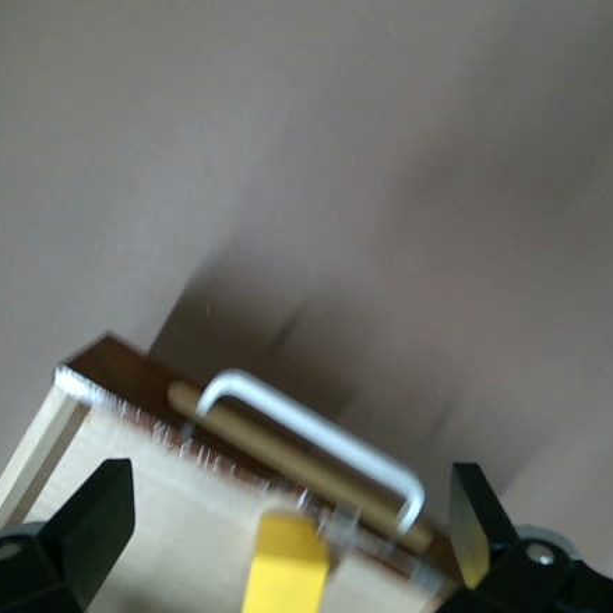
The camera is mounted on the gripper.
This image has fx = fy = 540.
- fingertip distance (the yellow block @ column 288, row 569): 0.276m
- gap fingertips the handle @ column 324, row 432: 0.201m
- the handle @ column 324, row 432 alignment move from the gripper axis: right: 0.007m / down: 0.064m
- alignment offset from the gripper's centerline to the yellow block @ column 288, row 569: left: 0.020m / down: 0.177m
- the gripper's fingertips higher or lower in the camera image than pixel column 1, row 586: higher
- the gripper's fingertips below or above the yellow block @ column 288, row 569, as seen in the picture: above
